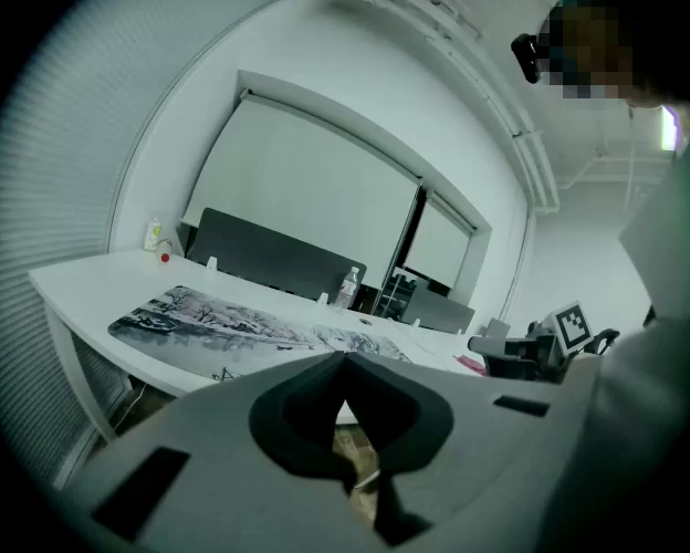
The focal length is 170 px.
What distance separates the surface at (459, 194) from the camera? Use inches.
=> 41.4 inches
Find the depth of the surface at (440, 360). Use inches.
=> 24.3 inches
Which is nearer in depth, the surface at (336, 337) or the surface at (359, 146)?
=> the surface at (336, 337)
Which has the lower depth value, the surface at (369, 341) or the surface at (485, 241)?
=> the surface at (369, 341)
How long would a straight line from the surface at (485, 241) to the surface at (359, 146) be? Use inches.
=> 56.1 inches
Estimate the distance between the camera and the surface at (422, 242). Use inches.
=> 49.0 inches
